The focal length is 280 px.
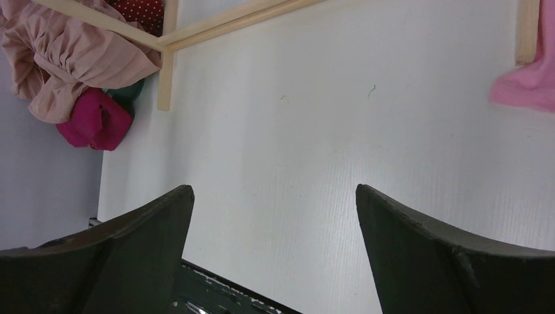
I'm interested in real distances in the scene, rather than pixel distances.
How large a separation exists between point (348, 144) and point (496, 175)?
0.157 meters

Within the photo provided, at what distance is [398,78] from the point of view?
0.336m

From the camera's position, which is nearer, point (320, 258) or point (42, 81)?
point (320, 258)

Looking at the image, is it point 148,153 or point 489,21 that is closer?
point 489,21

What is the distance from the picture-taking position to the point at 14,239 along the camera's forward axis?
2.258 feet

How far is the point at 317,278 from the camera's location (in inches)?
14.98

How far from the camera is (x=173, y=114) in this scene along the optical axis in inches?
23.64

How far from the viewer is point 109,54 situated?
52.3 centimetres

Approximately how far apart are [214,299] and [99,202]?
49.8 cm

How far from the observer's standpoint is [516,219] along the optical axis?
26.4 cm

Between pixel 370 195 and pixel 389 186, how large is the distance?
228 millimetres

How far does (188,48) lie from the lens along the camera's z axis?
1.913 ft

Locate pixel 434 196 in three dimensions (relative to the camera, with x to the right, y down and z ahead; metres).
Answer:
(0.172, 0.042, 0.306)

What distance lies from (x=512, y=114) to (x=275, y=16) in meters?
0.346

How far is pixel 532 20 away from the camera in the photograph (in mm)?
252

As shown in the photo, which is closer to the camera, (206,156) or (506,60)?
(506,60)

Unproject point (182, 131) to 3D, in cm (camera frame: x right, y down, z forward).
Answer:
(-19.2, -5.5, 57.8)
